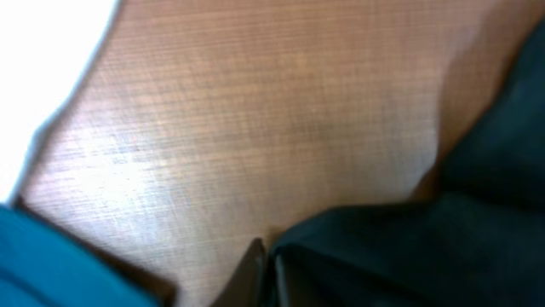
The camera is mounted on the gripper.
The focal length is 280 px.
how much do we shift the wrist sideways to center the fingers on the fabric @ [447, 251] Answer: 73 mm to the right.
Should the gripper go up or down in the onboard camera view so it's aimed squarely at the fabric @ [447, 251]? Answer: Down.
